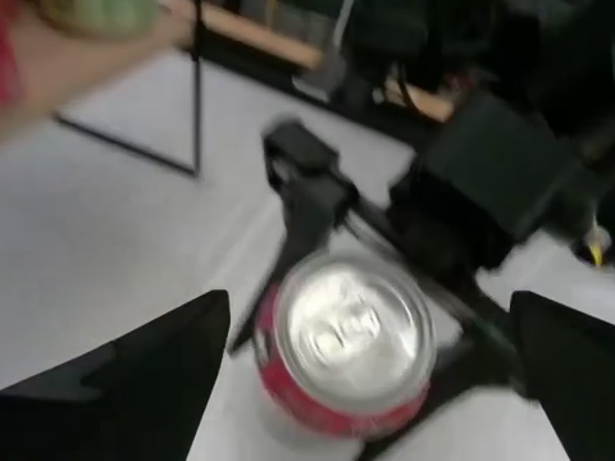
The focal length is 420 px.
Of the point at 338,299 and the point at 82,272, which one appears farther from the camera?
the point at 82,272

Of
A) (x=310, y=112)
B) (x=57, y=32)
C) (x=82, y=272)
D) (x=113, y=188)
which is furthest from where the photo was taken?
(x=310, y=112)

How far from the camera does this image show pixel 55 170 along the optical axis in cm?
38.1

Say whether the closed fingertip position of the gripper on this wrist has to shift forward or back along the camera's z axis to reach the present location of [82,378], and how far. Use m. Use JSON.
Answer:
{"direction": "back", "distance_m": 0.046}

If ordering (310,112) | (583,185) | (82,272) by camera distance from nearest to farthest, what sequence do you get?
(583,185) < (82,272) < (310,112)

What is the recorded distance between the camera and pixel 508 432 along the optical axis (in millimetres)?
288

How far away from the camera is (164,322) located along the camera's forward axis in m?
0.08

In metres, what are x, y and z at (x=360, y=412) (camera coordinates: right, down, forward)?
(0.016, 0.056, 0.125)

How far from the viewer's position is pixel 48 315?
0.942 ft

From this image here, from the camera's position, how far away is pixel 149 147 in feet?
1.41

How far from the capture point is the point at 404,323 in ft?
0.46

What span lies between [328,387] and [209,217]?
275 mm

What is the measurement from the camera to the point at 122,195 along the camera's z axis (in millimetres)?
377

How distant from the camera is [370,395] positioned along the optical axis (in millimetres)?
128

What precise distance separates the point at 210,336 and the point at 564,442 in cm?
7.9

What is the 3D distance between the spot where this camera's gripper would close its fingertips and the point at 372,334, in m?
0.03

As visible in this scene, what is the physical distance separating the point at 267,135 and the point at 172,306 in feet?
0.58

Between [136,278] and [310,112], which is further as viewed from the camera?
[310,112]

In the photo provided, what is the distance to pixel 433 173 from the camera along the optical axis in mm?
140

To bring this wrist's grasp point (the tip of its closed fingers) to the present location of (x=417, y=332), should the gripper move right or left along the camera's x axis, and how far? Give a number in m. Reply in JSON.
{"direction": "right", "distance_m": 0.022}

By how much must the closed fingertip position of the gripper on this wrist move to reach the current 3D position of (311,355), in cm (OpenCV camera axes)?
(-1.4, 2.0, 2.4)

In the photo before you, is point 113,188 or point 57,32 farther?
point 113,188

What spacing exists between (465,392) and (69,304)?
265mm

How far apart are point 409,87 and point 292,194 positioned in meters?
0.49

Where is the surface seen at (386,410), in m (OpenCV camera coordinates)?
(0.025, 0.056, 0.126)

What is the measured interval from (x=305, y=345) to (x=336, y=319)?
0.044 feet

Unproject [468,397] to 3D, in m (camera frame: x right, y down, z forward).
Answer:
(0.121, 0.126, 0.303)
